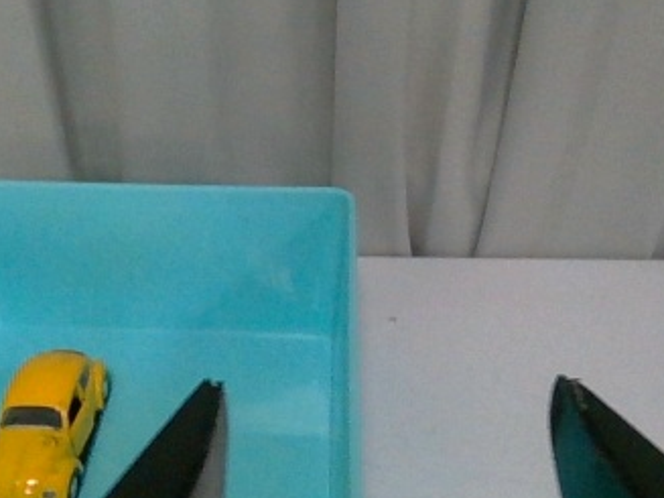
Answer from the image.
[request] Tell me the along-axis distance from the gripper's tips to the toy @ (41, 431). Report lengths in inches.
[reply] Approx. 8.3 inches.
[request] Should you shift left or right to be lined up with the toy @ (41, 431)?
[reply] Left.
